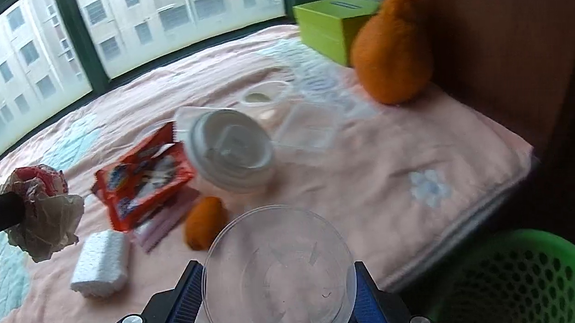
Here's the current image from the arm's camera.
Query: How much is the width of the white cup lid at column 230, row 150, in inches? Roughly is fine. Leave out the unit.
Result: 3
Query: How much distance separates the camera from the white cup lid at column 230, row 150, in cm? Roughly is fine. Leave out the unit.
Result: 24
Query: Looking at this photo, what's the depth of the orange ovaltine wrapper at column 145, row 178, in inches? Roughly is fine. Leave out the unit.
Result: 11
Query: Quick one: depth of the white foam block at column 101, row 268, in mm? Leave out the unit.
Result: 207
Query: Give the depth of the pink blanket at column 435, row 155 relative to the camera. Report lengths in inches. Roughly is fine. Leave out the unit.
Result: 10
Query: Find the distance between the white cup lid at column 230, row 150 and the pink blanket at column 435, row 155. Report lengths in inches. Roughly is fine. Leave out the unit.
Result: 8
